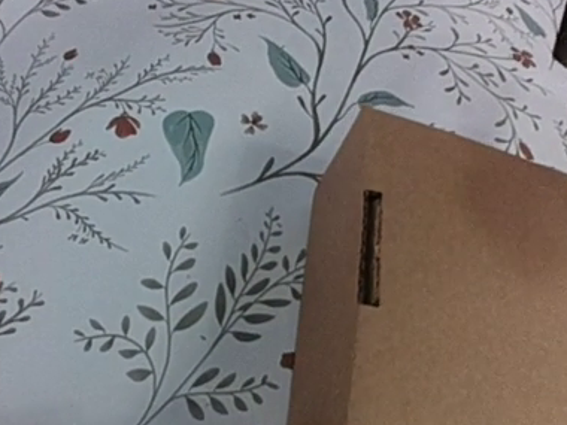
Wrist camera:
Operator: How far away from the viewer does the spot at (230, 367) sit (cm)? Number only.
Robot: 14.7
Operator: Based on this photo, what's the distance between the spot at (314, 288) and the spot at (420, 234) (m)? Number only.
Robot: 0.041
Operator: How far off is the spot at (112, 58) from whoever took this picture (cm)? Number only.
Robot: 19.8
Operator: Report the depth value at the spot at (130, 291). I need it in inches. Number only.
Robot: 6.0
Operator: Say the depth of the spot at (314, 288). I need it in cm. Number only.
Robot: 15.0
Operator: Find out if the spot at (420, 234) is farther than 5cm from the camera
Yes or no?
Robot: Yes
